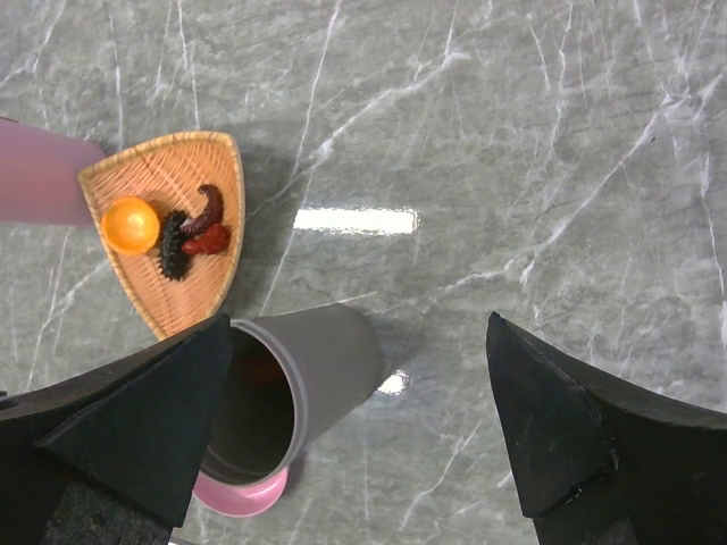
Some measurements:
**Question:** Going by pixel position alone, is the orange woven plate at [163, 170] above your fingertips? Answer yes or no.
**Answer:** Yes

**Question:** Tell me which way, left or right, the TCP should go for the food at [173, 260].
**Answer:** Left

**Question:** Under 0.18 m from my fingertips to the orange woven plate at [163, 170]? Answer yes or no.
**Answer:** No

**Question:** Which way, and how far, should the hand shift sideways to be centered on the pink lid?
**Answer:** 0.14 m to the left

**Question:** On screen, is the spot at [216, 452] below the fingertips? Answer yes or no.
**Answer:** Yes

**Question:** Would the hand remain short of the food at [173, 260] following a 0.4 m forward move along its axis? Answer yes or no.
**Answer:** No

